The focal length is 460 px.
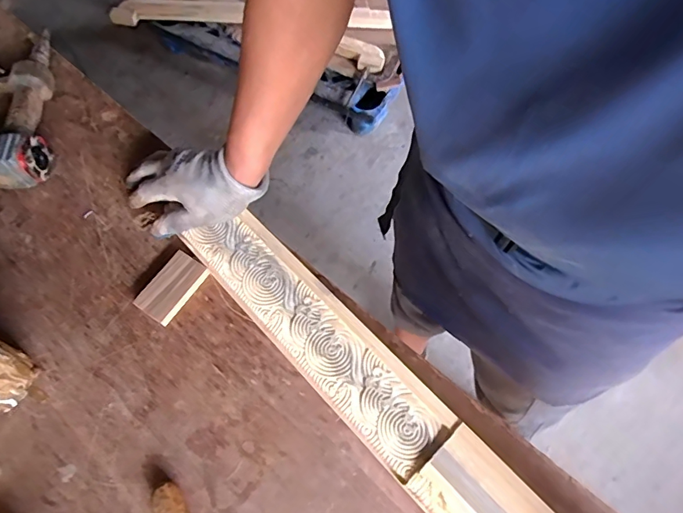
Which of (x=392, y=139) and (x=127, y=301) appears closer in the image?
(x=127, y=301)

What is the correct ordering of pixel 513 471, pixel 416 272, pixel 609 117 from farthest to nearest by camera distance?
pixel 416 272
pixel 513 471
pixel 609 117

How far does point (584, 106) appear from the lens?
0.215m

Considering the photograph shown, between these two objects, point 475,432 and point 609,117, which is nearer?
point 609,117

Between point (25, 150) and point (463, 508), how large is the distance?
631 millimetres

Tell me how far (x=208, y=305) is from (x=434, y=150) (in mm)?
323

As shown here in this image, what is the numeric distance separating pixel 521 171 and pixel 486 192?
1.65 inches

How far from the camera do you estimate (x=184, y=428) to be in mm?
467

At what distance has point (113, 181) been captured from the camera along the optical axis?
59.9cm

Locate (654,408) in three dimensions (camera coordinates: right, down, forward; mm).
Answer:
(795, 388, 1221)

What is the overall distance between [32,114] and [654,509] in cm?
149.2

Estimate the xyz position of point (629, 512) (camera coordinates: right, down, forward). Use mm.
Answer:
(674, 601, 1120)

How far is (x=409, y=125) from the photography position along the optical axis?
1700 millimetres

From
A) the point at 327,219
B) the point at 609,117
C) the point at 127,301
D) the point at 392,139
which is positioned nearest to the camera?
the point at 609,117

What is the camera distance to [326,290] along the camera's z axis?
50.5cm

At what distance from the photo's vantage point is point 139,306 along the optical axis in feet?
1.663

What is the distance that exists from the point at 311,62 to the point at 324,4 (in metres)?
0.056

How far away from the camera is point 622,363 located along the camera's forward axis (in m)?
0.529

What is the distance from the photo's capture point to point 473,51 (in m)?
0.251

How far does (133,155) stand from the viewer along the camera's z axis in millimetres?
602

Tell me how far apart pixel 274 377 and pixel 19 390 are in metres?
0.267

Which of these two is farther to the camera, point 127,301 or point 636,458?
point 636,458

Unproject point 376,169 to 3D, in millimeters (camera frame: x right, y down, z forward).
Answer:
(117, -302, 1600)
